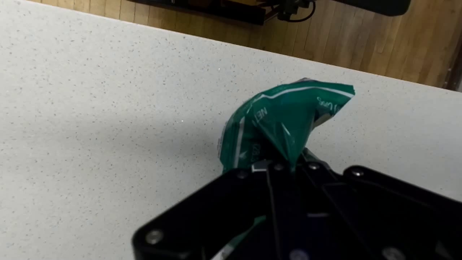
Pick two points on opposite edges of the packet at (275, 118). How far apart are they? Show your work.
Physical span ≈ 4.0 cm
Edges: (251, 98), (305, 143)
Apparent span = √((305 - 251)² + (143 - 98)²) = 70 px
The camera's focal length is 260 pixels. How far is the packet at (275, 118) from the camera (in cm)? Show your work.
Distance = focal length × physical span / apparent span = 260 × 4.0 / 70 = 14.9 cm
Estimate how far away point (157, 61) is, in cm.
39.4
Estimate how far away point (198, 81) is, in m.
0.415
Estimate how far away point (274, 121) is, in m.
0.141
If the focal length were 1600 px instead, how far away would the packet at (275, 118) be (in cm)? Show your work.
Distance = focal length × physical span / apparent span = 1600 × 4.0 / 70 = 91.4 cm
